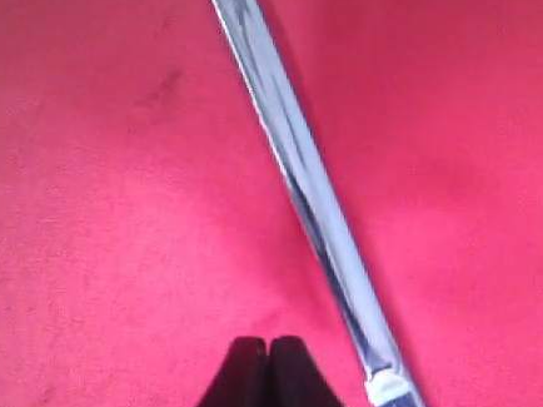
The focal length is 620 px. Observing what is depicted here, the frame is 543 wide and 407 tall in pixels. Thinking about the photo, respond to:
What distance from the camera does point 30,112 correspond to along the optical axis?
14.4 centimetres

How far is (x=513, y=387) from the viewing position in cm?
15.1

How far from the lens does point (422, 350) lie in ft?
0.49

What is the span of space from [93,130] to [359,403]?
0.09 meters

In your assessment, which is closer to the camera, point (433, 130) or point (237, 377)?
point (237, 377)

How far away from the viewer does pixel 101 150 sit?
145mm

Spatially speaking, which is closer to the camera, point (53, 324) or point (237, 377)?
point (237, 377)

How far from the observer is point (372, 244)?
5.89 inches

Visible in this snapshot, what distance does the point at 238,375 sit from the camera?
0.10 metres

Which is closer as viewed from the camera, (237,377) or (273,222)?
(237,377)

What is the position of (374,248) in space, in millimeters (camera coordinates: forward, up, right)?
(149, -11, 25)

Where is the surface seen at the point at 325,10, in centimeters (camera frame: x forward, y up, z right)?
(15.1, 4.7, 1.3)

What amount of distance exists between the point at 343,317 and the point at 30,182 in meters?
0.08

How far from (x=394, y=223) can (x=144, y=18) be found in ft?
0.25

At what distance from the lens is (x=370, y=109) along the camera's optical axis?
0.15 meters

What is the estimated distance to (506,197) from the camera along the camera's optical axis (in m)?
0.15

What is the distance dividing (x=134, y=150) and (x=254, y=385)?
7.1cm

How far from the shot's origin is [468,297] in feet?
0.50

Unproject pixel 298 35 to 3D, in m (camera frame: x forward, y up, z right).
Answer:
(0.150, 0.041, 0.007)

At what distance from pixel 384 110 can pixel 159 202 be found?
59 millimetres

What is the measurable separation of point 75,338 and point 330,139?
76 mm
